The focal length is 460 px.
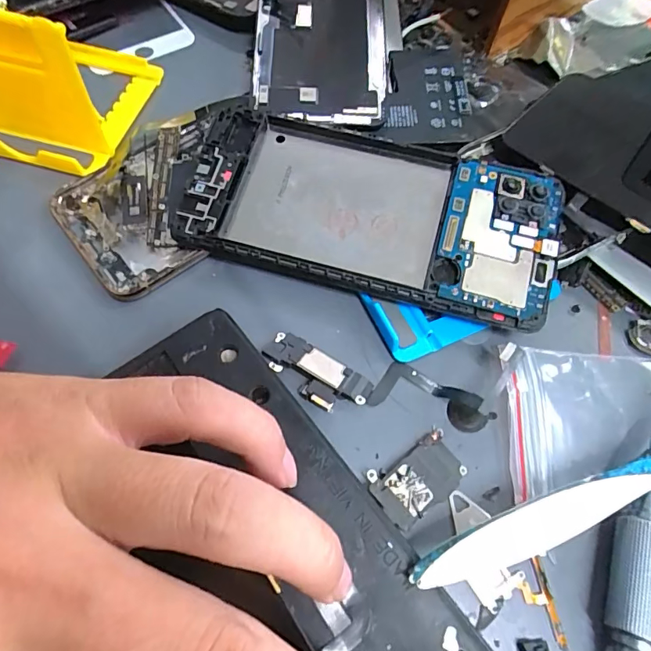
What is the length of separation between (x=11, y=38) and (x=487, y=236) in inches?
8.32

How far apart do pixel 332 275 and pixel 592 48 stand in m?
0.23

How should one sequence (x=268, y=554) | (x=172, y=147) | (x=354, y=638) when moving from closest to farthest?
(x=268, y=554)
(x=354, y=638)
(x=172, y=147)

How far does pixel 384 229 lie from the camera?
0.19 meters

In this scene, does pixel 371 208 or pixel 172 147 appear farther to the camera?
pixel 172 147

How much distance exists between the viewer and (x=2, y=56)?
0.648ft

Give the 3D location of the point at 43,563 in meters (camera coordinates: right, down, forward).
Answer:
(-0.056, 0.047, 0.091)

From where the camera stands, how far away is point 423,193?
0.20 metres

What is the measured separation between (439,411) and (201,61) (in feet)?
0.79

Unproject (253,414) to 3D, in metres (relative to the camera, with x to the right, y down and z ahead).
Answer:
(-0.021, 0.026, 0.132)

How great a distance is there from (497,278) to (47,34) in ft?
0.66

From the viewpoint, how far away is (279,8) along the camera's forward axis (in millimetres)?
241

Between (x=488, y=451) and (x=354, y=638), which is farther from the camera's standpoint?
(x=488, y=451)

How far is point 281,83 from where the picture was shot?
225mm

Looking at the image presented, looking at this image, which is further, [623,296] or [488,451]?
[623,296]

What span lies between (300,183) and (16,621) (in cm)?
17.4

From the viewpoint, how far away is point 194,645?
92 millimetres

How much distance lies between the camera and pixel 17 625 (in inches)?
3.40

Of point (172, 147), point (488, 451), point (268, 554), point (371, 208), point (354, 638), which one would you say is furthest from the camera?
point (172, 147)

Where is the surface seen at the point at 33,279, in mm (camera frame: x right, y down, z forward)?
(-125, -20, 195)

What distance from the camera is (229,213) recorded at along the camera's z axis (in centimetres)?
19.8

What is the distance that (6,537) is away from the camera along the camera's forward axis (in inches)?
3.54

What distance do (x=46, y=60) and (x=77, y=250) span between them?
0.08 metres
